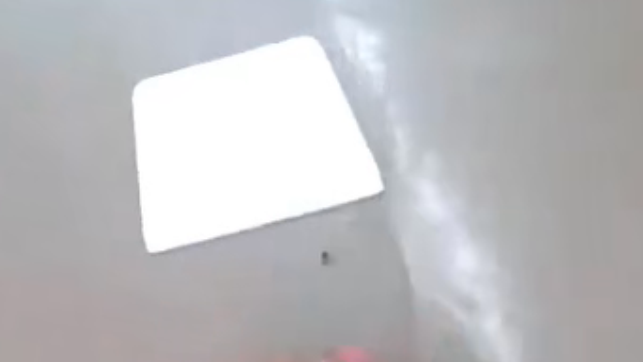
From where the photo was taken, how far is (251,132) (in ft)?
1.971

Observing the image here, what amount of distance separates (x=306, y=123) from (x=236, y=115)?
0.040 metres

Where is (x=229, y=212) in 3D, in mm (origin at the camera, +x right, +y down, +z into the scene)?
(-52, 17, 598)

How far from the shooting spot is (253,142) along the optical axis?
0.600 m

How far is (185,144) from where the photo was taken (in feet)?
1.975

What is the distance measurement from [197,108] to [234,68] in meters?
0.031

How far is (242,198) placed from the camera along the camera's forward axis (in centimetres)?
59.8

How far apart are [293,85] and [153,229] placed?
0.112 meters

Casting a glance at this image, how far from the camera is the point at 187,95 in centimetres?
60.1

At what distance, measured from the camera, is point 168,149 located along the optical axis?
602mm

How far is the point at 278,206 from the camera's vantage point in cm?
59.8

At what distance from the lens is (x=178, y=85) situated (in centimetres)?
60.1

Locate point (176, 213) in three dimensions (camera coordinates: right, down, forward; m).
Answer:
(-0.082, 0.019, 0.599)

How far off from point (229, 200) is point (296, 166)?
0.043 m

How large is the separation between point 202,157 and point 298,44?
0.084m

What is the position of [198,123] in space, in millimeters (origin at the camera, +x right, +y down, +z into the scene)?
(-70, -33, 602)

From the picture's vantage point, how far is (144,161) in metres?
0.602
